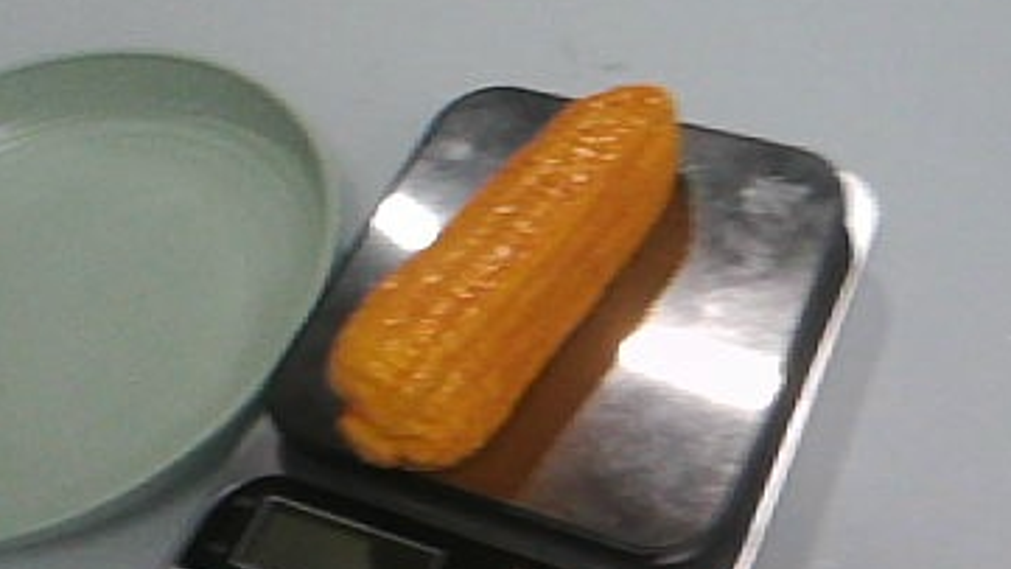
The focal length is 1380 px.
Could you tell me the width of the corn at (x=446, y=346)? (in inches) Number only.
1.7
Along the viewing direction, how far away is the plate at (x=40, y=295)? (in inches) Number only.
17.7
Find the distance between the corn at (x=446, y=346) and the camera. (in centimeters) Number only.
33.3
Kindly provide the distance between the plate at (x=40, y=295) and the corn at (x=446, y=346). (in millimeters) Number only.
188
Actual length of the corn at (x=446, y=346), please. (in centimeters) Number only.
12.7
